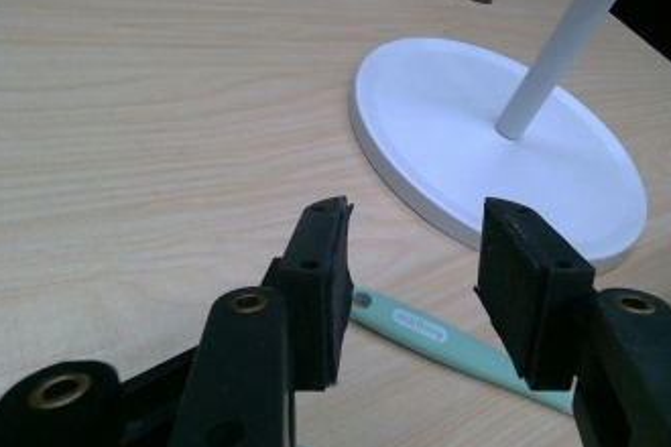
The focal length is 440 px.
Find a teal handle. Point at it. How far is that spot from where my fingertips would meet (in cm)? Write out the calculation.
Where the fingertips would meet: pixel (425, 243), depth: about 11.2 cm
Teal handle: pixel (397, 322), depth: about 17.9 cm
Forward = object depth - fingertip depth = 17.9 - 11.2 = 6.7 cm
Right of the fingertips: about -0.5 cm
Down from the fingertips: about 3.3 cm
Straight-line distance = sqrt(forward^2 + right^2 + down^2) = sqrt(6.7^2 + (-0.5)^2 + 3.3^2) = 7.5 cm
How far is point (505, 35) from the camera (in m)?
0.42
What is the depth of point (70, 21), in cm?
23.8
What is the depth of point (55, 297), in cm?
15.1
